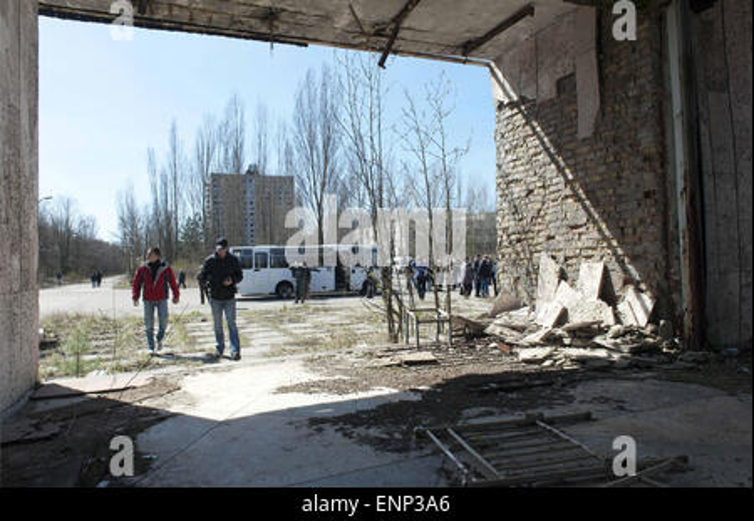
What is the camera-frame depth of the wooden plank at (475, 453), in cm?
255.2
